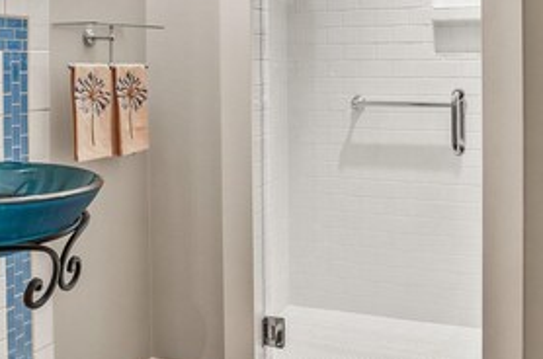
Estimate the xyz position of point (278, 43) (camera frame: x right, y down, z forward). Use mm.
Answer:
(23, -446, 2291)

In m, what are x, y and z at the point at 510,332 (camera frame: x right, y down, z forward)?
(0.65, 0.41, 1.94)

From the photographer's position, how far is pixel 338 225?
8.13ft

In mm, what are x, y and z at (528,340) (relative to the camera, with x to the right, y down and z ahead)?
(702, 435, 1962)

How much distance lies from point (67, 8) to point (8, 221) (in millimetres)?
900

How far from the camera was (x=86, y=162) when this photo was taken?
6.80 ft

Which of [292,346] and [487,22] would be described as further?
[292,346]

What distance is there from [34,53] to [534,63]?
132 cm

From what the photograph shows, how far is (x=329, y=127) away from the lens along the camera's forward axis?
2.46 metres

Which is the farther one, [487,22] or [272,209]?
[272,209]

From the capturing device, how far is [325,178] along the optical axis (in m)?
2.48

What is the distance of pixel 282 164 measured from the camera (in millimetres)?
2350

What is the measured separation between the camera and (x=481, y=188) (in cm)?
212

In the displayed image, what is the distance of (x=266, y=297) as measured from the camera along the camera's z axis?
7.64 ft

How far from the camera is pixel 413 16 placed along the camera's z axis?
2362 millimetres

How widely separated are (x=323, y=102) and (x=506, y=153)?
2.42 ft

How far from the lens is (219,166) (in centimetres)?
226

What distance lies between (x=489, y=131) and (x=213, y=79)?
2.83 ft

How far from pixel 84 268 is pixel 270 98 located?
76 cm

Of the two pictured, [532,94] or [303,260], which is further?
[303,260]

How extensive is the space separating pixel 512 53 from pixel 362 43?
667mm
